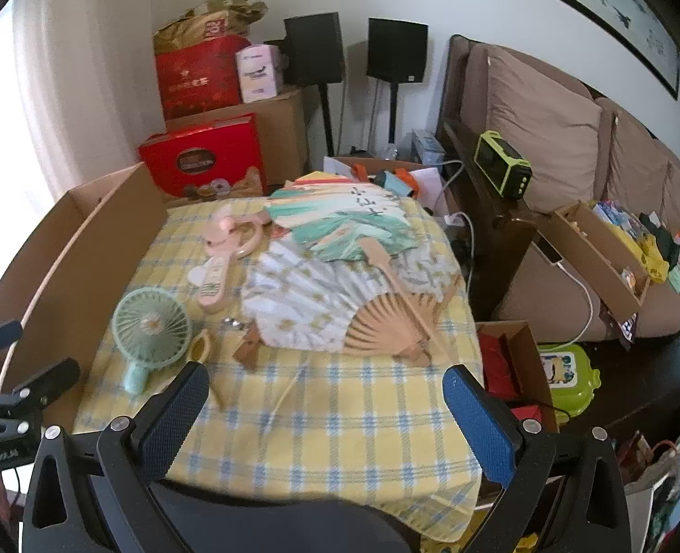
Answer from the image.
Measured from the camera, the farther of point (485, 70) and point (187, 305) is point (485, 70).
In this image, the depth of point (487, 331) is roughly 0.521m.
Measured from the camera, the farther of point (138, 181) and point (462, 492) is point (138, 181).
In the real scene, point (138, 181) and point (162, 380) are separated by 0.288m, point to point.
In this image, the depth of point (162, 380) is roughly 0.225m.
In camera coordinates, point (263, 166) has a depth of 0.728m.
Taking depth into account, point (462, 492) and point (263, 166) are 0.809m apart.
